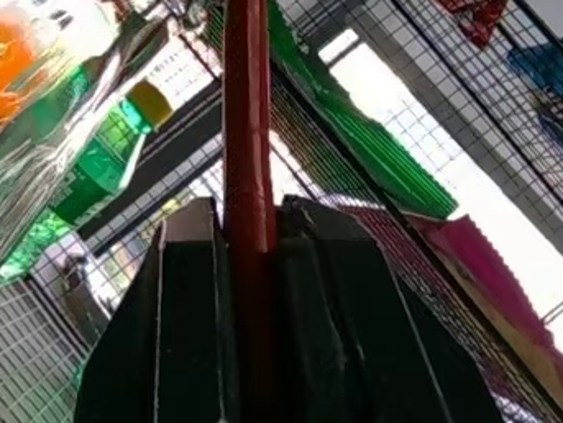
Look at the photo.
Q1. Please compute the straight-line distance between the spot at (245, 46) and the spot at (227, 243). (in centimeters) No need to be exact. Format: JSON
A1. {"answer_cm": 3}

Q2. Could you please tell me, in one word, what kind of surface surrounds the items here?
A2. Mesh

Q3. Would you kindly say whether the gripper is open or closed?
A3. Closed around something red

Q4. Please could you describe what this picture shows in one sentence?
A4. Dark gripper fingers meet around a long red rod-like object, with dark wire mesh, green bottles and green and magenta items in the background.

